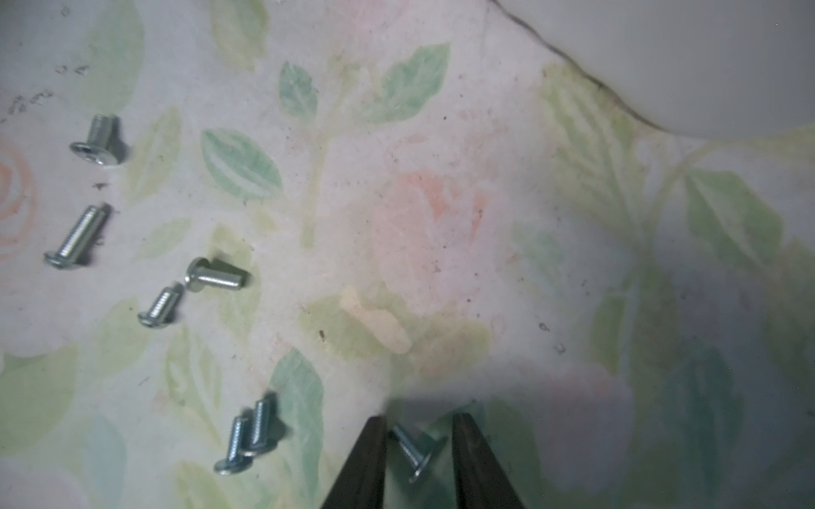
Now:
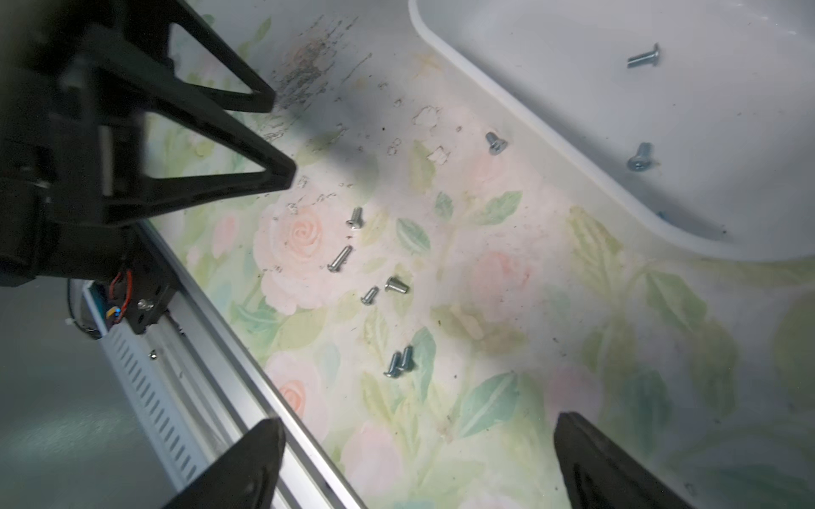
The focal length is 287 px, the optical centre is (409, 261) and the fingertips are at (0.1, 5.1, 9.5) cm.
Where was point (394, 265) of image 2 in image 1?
[210, 233]
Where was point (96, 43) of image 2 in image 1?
out of view
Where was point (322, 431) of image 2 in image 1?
out of view
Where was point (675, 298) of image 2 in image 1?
[734, 214]
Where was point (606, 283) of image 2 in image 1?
[621, 206]
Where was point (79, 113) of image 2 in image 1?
out of view
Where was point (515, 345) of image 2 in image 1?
[473, 350]
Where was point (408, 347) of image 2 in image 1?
[267, 396]
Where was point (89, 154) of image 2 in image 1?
out of view
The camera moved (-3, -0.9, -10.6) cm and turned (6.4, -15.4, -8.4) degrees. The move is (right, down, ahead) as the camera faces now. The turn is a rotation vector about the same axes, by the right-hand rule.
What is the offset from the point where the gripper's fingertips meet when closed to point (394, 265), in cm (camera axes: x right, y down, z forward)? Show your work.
Match in image 1: (210, 233)
Lens distortion: small
With the camera's turn undone = (210, 233) rotated by (-6.4, 15.4, 8.4) degrees = (312, 247)
Disparity in x = 312 - 394 = -82 px
Pixels from centre = 312 - 409 = -97 px
Depth = (focal length × move right - pixels from centre × move ahead) / disparity = (287 × (-3) - (-97) × (-10.6)) / (-82) = (-861 - 1028.2) / (-82) = -1889.2 / (-82) = 23.0 cm
Right of the camera = (x - centre x) × depth / focal length = (394 - 409) × 23.0 / 287 = -1.2 cm
Down from the camera = (y - centre y) × depth / focal length = (265 - 261) × 23.0 / 287 = 0.3 cm
From the fingertips = (right, down, depth) - fingertips = (-1.2, 0.3, 23.0) - (0.1, 5.1, 9.5) = (-1.3, -4.8, 13.5) cm
Is that point where the fingertips would close? no
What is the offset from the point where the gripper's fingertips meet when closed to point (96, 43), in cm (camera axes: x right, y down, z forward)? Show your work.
Match in image 1: out of view, so can't triangulate
Depth ≈ 9.7 cm
Right of the camera ≈ -10.6 cm
Down from the camera ≈ -6.9 cm
From the fingertips = (right, down, depth) - fingertips = (-10.6, -6.9, 9.7) - (0.1, 5.1, 9.5) = (-10.7, -12.0, 0.2) cm
Is that point where the fingertips would close? no
